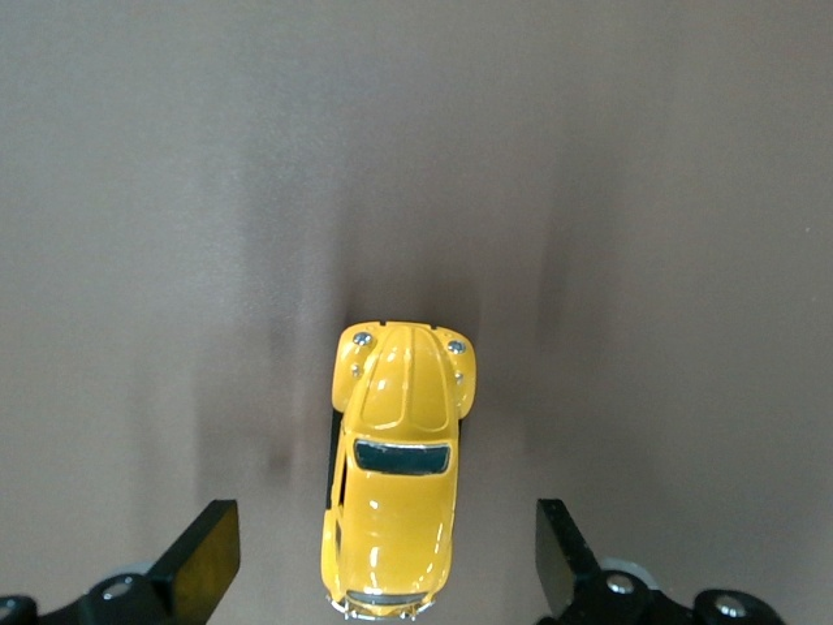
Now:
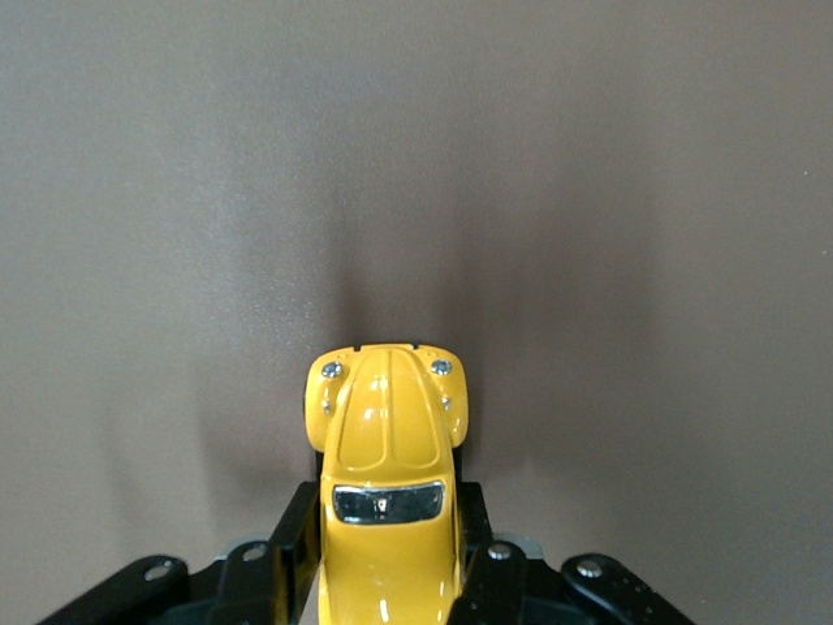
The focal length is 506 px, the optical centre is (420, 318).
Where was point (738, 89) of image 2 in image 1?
[763, 152]
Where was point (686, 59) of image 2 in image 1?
[724, 120]
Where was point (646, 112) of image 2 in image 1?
[684, 161]
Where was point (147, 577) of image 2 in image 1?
on the gripper
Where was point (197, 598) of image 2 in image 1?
on the gripper
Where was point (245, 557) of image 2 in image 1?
on the gripper
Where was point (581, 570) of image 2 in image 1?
on the gripper
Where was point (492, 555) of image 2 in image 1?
on the gripper
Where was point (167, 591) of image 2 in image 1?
on the gripper
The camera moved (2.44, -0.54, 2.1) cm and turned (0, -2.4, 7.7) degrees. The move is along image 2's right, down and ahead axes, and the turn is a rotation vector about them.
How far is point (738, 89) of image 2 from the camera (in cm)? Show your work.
Same point in image 1: (763, 152)
Lens distortion: small
Corrected for the turn = (763, 152) rotated by (0, 2.4, -7.7) degrees = (768, 100)
Shift in x = 768 - 738 = 30 px
Pixels from centre = 768 - 420 = 348 px
Depth = (focal length * move right - pixels from centre * move ahead) / shift = (506 * 2.44 - 348 * 2.1) / 30 = (1234.64 - 730.8) / 30 = 503.84 / 30 = 16.8 cm
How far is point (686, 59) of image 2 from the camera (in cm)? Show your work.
Same point in image 1: (724, 120)
Lens distortion: small
Corrected for the turn = (724, 120) rotated by (0, 2.4, -7.7) degrees = (723, 74)
Shift in x = 723 - 686 = 37 px
Pixels from centre = 723 - 420 = 303 px
Depth = (focal length * move right - pixels from centre * move ahead) / shift = (506 * 2.44 - 303 * 2.1) / 37 = (1234.64 - 636.3) / 37 = 598.34 / 37 = 16.2 cm
